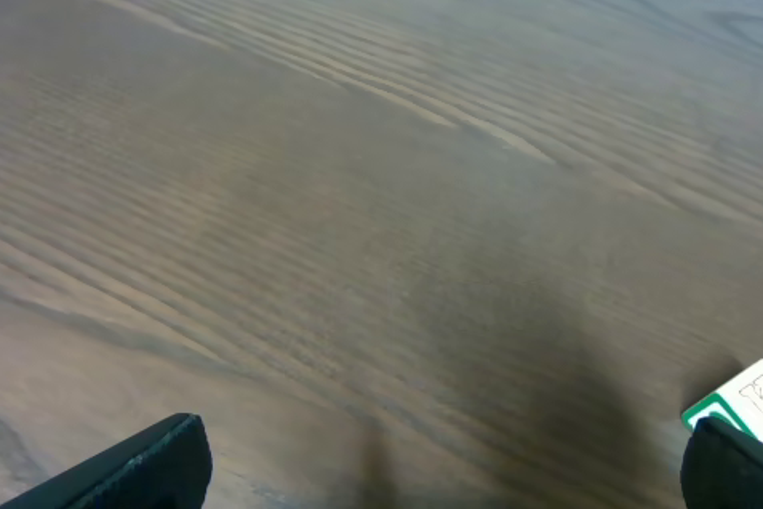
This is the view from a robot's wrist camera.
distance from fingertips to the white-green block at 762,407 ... 15.8cm
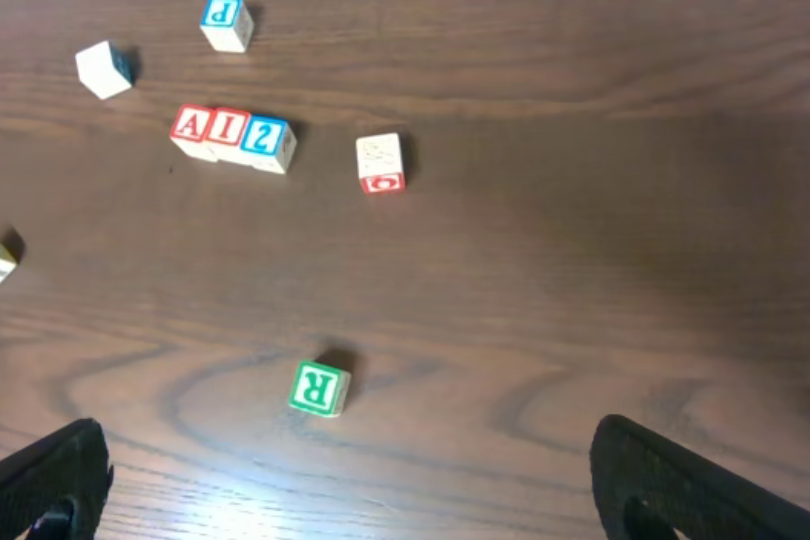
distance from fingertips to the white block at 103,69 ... 42.7cm
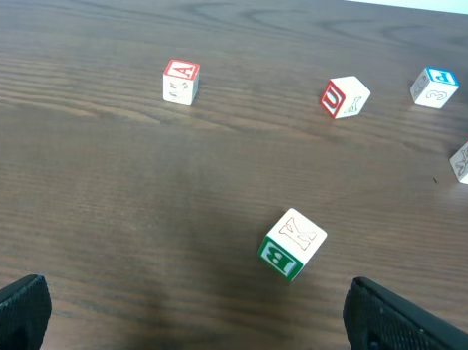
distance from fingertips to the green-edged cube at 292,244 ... 12.5cm
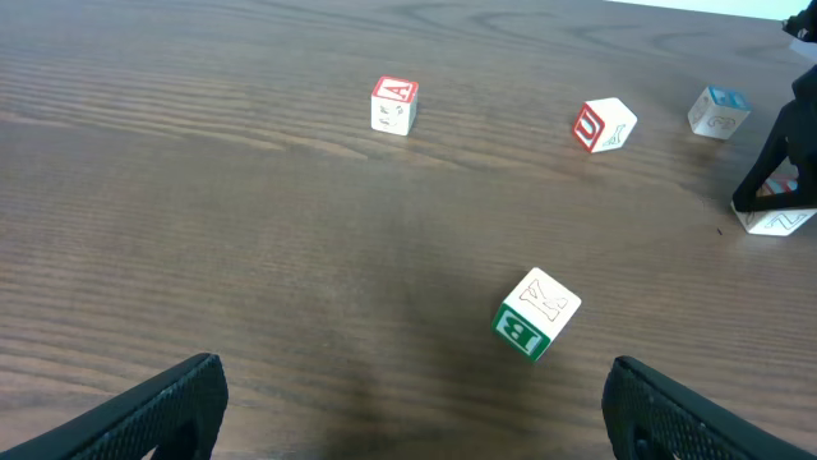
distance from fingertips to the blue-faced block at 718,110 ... 38.0cm
